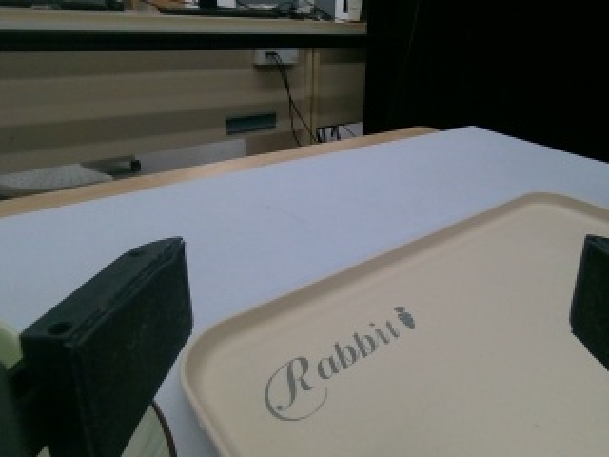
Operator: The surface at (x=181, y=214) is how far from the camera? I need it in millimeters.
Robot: 360
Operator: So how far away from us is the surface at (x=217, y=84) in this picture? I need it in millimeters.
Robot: 1389
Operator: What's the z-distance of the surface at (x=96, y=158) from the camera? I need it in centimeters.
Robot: 129
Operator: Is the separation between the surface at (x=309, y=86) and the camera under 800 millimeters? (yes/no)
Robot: no
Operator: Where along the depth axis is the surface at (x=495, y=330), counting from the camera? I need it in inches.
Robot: 9
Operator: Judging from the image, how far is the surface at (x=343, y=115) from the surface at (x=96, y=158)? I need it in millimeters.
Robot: 932
